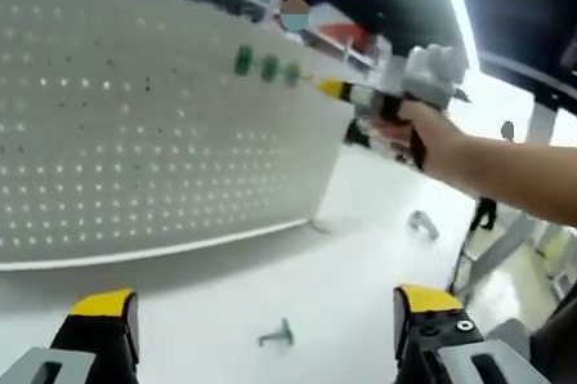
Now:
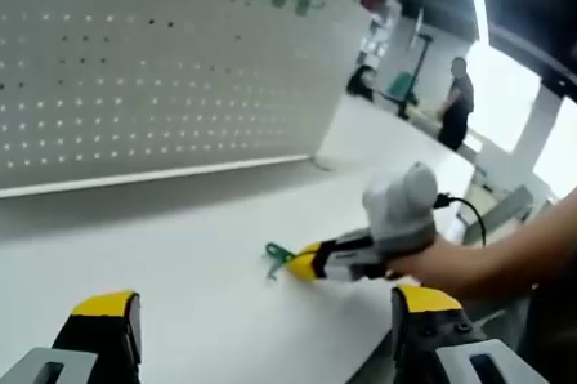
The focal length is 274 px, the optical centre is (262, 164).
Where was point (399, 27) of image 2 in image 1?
[391, 67]
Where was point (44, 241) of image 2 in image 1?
[53, 316]
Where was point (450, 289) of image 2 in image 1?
hidden
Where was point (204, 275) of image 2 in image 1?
[208, 349]
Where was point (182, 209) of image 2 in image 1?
[184, 285]
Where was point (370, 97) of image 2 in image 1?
[366, 144]
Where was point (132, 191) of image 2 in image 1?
[135, 268]
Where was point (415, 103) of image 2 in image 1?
hidden
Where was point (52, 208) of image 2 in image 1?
[58, 283]
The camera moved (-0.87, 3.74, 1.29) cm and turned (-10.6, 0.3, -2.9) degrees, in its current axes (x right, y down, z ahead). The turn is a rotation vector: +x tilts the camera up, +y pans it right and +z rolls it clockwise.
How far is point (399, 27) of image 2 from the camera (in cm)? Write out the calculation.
Match in image 1: (391, 67)
Lens distortion: too large to triangulate
Estimated depth ≈ 416.7 cm
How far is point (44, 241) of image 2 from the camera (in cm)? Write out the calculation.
Match in image 1: (53, 316)
Lens distortion: too large to triangulate
Estimated depth ≈ 23.1 cm
